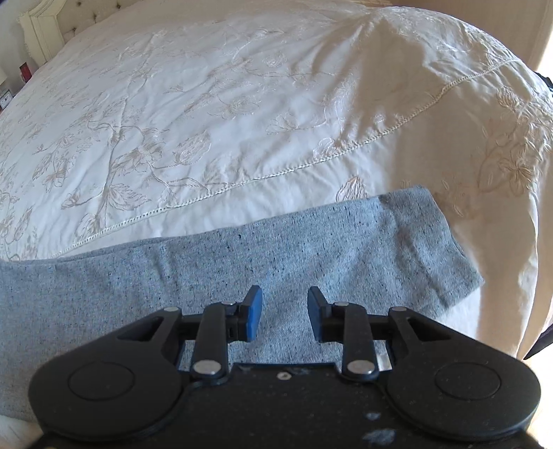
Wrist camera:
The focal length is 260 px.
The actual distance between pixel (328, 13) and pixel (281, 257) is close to 75 cm.
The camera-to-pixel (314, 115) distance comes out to 36 cm.
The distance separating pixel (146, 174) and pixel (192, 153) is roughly 7 cm.
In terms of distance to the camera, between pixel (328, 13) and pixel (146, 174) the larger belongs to pixel (328, 13).
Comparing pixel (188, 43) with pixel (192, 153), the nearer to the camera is pixel (192, 153).
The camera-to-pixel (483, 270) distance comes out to 21 cm.
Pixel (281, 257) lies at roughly 23 cm from the camera.
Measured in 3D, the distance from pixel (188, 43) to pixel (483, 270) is 79 cm.
